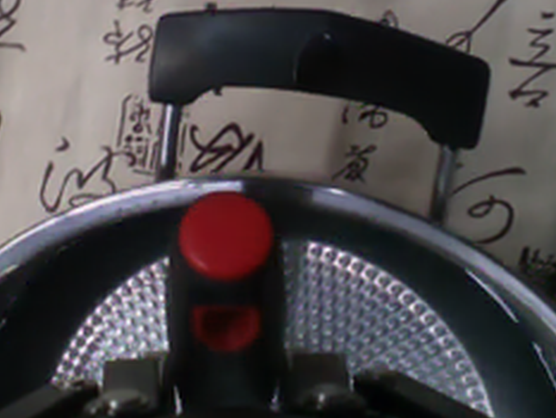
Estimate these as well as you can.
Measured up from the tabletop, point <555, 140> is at 0.000 meters.
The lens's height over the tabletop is 0.430 meters.
